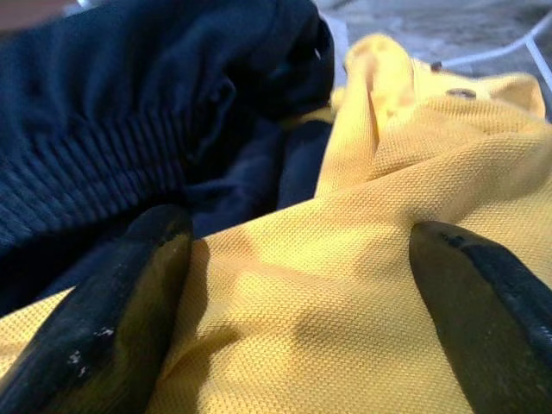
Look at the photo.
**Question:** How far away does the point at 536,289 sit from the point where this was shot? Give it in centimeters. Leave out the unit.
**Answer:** 6

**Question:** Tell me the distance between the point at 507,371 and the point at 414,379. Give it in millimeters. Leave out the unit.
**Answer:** 23

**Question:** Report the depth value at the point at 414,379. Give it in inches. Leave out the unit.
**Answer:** 3

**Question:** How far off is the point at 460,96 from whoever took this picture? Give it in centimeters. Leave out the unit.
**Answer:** 14

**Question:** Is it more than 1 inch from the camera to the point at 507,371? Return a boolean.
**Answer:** True

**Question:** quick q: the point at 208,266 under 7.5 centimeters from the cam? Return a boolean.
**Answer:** False

